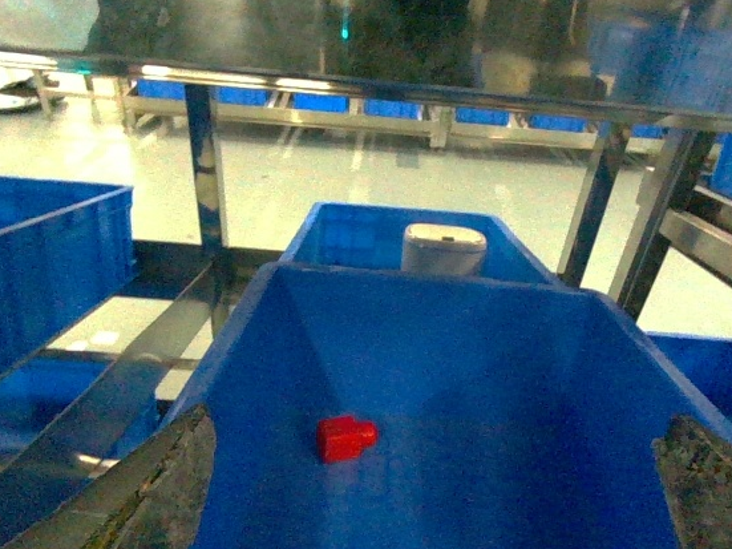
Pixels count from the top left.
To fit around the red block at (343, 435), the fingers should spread four centimetres.
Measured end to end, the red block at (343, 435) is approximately six centimetres.
